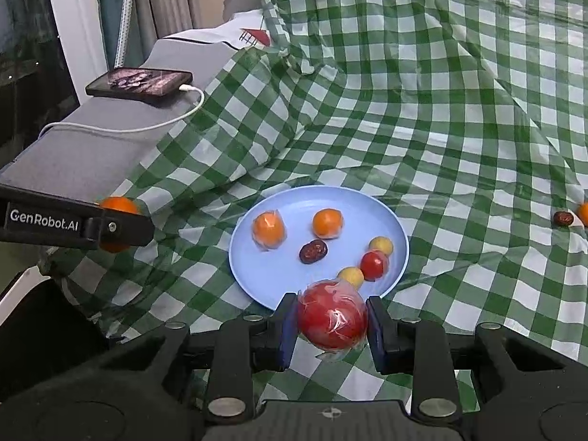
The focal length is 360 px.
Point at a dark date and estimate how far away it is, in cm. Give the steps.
Pixel: (316, 249)
Opposite edges: (299, 258), (326, 245)
Size in pixels = √((326 - 299)² + (258 - 245)²) = 30 px
True size ≈ 3.2 cm
Distance = focal length × true size / size in pixels = 360 × 3.2 / 30 = 38.4 cm
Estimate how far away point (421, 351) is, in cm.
8.0
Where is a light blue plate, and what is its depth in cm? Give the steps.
Pixel: (265, 275)
Opposite edges: (229, 255), (405, 234)
Size in pixels = √((405 - 229)² + (255 - 234)²) = 177 px
True size ≈ 19.8 cm
Distance = focal length × true size / size in pixels = 360 × 19.8 / 177 = 40.3 cm
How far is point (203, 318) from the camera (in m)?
0.329
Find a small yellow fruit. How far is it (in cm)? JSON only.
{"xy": [380, 243], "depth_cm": 39.1}
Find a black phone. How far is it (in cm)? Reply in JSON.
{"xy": [149, 85], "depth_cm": 40.0}
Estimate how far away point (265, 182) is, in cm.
50.7
